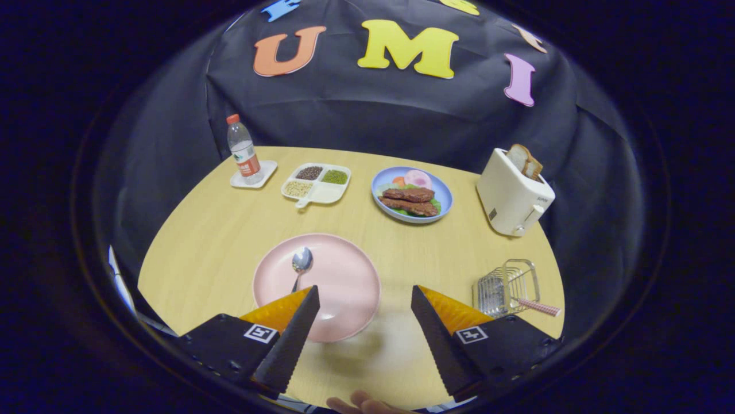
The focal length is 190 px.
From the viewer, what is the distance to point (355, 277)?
0.283 meters

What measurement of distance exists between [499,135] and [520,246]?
1.781 ft

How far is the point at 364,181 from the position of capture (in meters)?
0.487

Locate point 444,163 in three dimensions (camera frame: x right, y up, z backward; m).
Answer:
(0.302, 0.232, -0.714)

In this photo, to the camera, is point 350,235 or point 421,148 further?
point 421,148

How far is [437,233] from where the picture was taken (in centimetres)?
38.2

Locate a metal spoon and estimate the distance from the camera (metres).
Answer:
(300,263), 0.280 metres

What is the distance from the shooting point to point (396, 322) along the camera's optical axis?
23.4 centimetres

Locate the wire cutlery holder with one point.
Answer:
[507,286]

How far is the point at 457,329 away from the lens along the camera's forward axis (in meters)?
0.071

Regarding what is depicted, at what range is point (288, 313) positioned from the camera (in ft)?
0.300

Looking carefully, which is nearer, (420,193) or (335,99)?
(420,193)

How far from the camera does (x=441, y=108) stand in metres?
0.548

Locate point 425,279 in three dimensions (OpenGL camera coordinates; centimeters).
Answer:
(9.3, -13.8, -29.9)

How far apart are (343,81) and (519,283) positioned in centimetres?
85.0

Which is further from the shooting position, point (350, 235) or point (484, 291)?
point (350, 235)

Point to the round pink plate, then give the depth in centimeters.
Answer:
[344, 276], 28.4 centimeters

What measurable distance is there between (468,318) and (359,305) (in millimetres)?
205

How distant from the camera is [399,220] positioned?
0.402 metres

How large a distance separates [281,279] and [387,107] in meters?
0.676
